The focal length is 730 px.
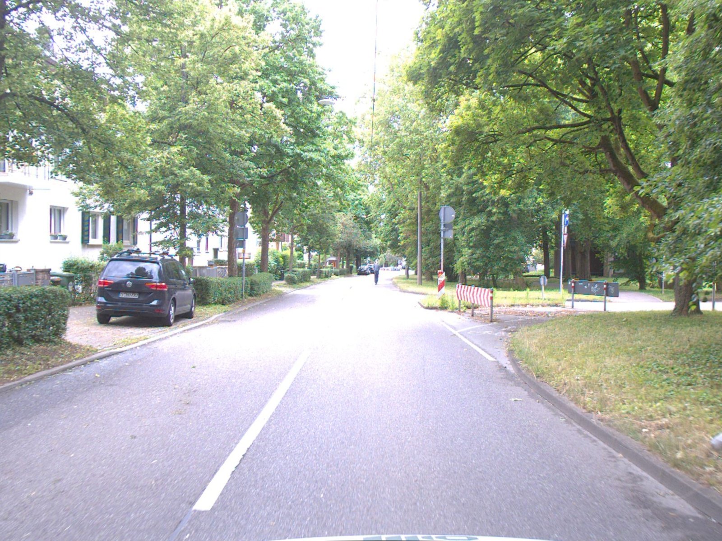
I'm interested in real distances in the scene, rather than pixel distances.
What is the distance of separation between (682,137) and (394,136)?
41.5 metres

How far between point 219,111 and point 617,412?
655 inches

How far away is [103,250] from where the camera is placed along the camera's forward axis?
3354cm

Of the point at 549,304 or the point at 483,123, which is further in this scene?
the point at 549,304

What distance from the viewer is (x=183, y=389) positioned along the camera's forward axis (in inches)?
356

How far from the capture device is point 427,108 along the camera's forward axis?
20.8m

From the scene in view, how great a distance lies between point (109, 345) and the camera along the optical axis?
14.0 meters

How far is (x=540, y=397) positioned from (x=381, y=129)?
42135 mm

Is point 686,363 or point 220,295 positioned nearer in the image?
point 686,363

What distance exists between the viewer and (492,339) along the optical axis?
15.8 meters

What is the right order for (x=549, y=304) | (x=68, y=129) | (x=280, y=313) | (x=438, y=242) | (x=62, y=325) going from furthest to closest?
(x=438, y=242)
(x=549, y=304)
(x=280, y=313)
(x=68, y=129)
(x=62, y=325)

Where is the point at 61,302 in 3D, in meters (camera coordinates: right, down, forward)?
(-4.94, 0.51, 12.20)

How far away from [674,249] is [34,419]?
26.1 feet

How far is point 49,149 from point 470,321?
12246 millimetres

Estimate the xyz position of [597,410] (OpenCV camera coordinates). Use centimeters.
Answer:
(241, 136, 735)

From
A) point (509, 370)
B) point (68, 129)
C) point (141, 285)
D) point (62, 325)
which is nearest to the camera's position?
point (509, 370)

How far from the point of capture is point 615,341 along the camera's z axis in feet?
40.4

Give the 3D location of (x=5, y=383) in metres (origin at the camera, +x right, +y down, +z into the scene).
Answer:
(-4.34, 1.32, 9.04)

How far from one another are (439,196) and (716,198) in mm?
43645

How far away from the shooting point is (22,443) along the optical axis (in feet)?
21.0

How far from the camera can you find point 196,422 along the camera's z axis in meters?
7.14

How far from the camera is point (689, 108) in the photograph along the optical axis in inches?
339
